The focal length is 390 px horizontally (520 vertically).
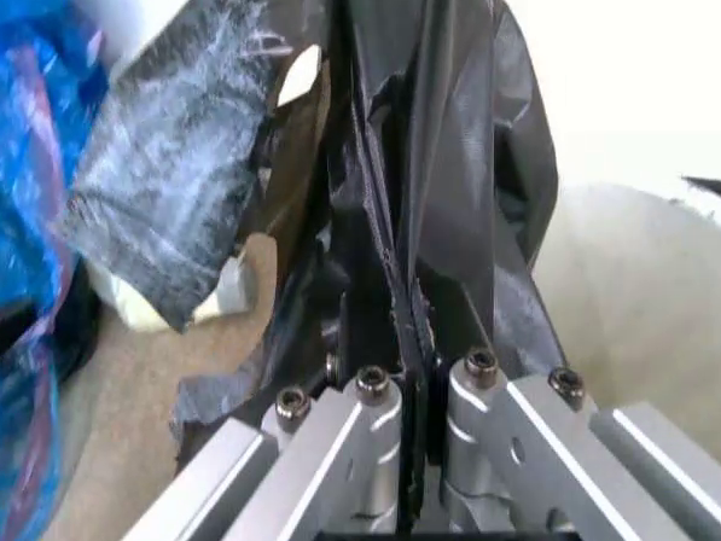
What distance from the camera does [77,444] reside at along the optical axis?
0.463 metres

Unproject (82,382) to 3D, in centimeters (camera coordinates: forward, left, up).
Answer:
(49.8, 36.4, -11.0)

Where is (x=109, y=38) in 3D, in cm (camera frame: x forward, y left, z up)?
(53.0, 35.0, 24.2)

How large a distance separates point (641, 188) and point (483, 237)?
7.08 inches

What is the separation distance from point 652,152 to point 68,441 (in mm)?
745

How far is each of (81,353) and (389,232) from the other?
54.3cm

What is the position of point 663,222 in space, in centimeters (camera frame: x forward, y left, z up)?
(23.7, -18.0, 2.1)

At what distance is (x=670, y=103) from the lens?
42.0 cm

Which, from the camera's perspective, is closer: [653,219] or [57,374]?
[653,219]

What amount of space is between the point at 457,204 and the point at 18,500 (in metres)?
0.523

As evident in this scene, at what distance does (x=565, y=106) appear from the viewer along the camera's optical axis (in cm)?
45.4

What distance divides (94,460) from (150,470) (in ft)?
0.242

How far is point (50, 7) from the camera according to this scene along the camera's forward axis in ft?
1.452

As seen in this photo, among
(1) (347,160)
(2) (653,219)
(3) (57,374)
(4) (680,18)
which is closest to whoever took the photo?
(1) (347,160)

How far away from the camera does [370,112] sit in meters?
0.116

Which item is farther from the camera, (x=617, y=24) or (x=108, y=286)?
(x=108, y=286)

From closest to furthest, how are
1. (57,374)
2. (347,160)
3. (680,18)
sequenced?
(347,160), (680,18), (57,374)

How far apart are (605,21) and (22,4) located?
2.006ft

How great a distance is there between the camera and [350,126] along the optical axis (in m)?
0.121

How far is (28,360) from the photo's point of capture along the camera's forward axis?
45.2 cm

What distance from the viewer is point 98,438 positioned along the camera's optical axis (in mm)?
464

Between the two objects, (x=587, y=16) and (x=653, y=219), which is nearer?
(x=653, y=219)

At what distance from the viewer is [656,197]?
0.238m
